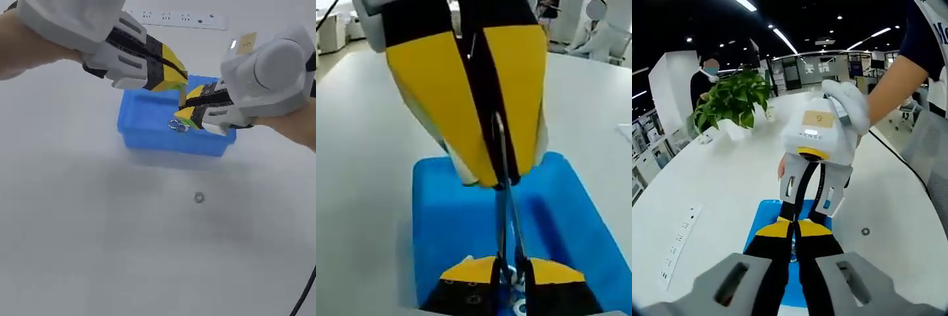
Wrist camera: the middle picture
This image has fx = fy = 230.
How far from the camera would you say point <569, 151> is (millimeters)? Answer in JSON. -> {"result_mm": 271}
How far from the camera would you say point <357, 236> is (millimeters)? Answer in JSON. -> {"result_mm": 167}
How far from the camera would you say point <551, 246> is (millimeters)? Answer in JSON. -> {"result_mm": 169}
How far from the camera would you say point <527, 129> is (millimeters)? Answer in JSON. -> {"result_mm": 63}
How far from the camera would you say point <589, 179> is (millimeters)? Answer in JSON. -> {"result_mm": 233}
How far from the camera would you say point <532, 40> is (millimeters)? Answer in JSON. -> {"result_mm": 64}
